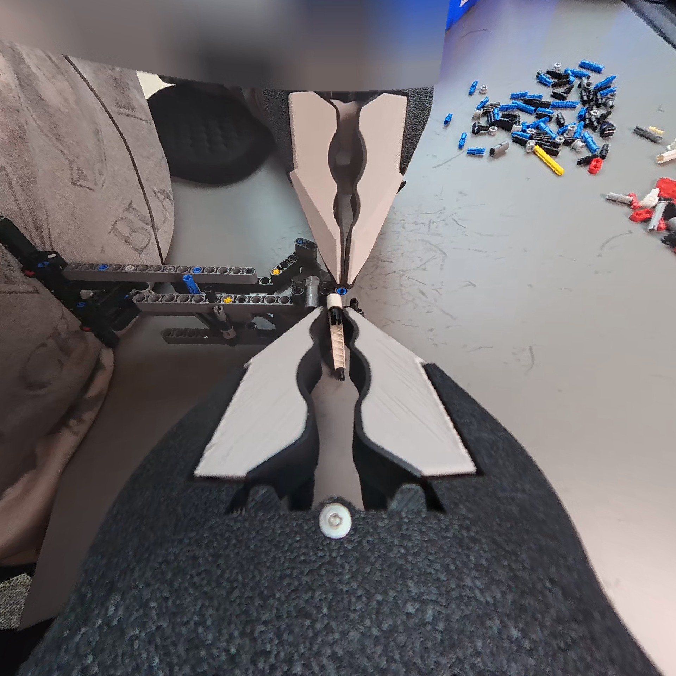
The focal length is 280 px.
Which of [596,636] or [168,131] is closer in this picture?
[596,636]

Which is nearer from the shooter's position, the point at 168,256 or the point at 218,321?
the point at 218,321

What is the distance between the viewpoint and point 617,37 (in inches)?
12.86

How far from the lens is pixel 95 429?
0.201 m

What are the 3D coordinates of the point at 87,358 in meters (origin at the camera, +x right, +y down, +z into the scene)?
(-0.173, 0.014, 0.195)

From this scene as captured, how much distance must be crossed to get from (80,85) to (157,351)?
18.7cm

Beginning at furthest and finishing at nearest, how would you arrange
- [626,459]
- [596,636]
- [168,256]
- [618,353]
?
[168,256]
[618,353]
[626,459]
[596,636]

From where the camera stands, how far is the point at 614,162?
25.2cm

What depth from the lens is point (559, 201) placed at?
241mm

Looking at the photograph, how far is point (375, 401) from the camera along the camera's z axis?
8.2cm

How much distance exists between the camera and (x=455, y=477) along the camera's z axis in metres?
0.063

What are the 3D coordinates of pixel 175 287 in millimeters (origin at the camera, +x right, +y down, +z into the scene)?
(-103, -32, 180)

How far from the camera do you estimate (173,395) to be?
0.675ft

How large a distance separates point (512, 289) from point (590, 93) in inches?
9.91

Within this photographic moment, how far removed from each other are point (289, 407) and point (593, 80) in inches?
18.27

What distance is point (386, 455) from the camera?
2.65 inches

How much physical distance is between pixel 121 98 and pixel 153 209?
0.082m
